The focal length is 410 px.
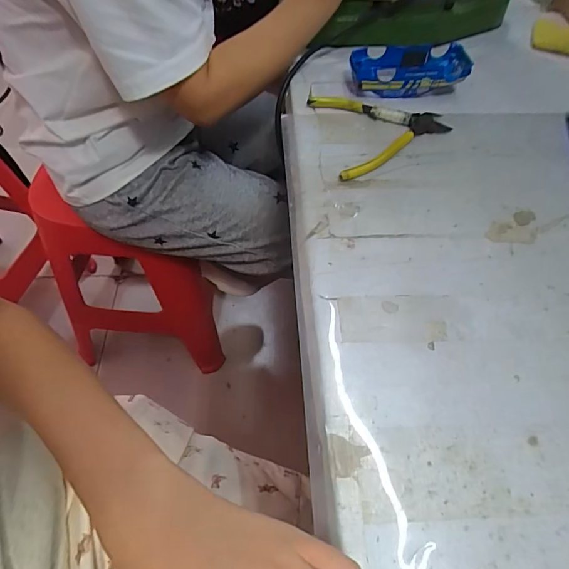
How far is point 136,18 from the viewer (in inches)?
15.71

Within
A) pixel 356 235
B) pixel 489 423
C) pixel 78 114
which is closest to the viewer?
pixel 489 423

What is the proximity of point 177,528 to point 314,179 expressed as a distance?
309 millimetres

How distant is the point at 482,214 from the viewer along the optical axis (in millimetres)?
375

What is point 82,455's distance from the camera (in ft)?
0.697

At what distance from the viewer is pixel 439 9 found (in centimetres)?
57.1

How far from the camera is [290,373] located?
1.075 metres

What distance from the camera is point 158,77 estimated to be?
435 millimetres

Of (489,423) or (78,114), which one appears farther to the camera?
(78,114)

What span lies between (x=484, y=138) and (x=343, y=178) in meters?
0.180

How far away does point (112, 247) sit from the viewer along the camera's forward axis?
739 mm

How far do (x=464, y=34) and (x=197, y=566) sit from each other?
27.90 inches

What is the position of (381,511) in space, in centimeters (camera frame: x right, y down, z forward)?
(5.5, 12.9, 23.4)

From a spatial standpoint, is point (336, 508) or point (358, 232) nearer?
point (336, 508)

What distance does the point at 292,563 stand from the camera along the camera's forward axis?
175mm

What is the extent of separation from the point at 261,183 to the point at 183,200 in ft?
0.404

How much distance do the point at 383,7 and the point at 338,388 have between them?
53.8 centimetres

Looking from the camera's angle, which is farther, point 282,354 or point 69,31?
point 282,354

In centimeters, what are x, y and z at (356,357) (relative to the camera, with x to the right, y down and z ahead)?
(5.1, 5.1, 29.0)

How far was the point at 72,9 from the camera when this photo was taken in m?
0.390

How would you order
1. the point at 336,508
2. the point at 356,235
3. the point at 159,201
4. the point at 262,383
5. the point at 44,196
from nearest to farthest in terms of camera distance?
1. the point at 336,508
2. the point at 356,235
3. the point at 159,201
4. the point at 44,196
5. the point at 262,383

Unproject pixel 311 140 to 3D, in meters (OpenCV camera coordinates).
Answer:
(0.029, -0.151, 0.432)

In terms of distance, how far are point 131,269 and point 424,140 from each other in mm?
1039
